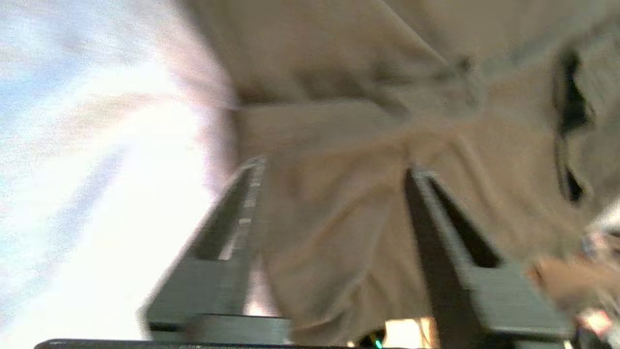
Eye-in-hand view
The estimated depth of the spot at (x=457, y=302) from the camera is 3.1 in.
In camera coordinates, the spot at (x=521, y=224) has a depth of 13.8 in.
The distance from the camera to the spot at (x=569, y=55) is 12.3 in.
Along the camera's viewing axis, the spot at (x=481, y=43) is 10.4 in out.
